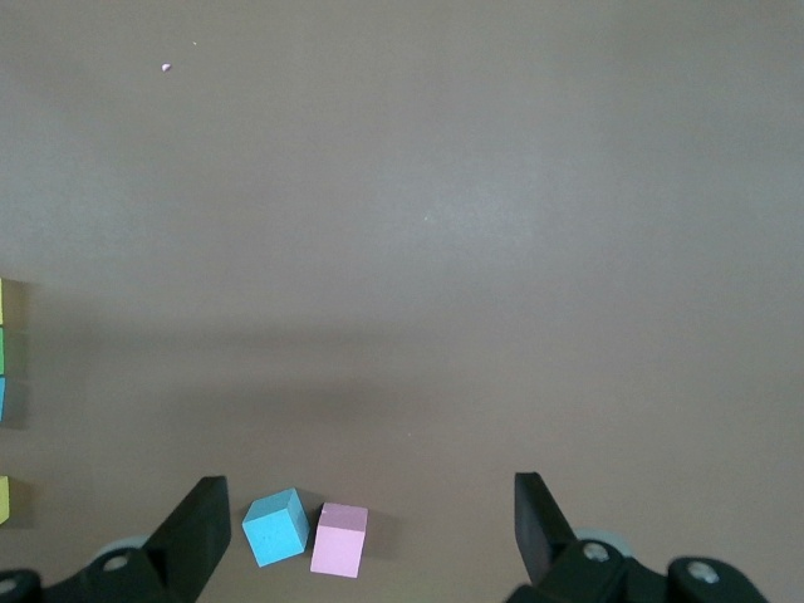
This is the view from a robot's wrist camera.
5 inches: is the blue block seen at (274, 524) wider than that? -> no
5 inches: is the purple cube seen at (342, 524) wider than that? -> no
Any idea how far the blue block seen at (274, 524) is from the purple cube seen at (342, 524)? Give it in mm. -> Roughly 83 millimeters in a straight line.
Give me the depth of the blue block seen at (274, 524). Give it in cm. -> It's about 59.0 centimeters away.
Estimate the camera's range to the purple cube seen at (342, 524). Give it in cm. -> Maybe 60.4 centimeters.
